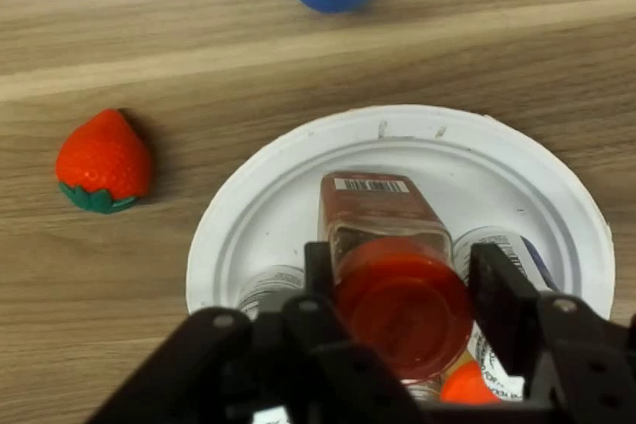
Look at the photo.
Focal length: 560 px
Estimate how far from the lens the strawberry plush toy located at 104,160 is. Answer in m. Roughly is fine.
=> 0.25 m
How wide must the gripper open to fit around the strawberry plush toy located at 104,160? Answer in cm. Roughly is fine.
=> 4 cm
